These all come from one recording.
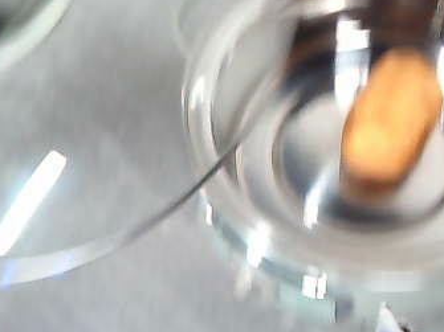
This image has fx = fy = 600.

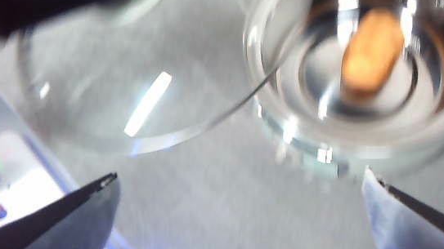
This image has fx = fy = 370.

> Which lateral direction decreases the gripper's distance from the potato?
right
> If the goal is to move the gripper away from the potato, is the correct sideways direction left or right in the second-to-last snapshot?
left
